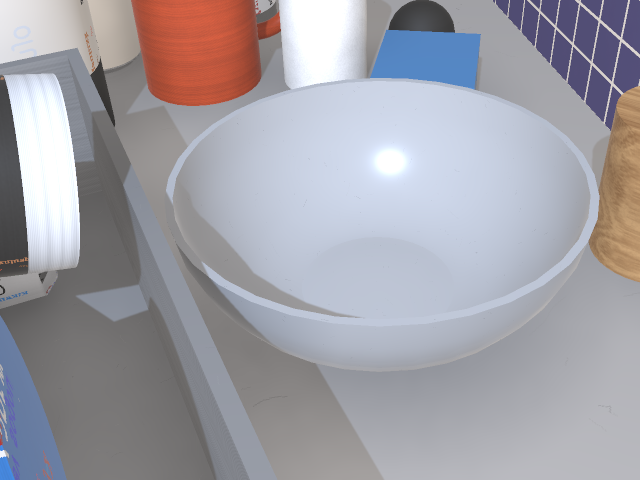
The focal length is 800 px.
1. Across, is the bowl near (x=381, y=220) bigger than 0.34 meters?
No.
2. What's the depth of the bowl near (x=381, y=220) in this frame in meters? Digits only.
0.36
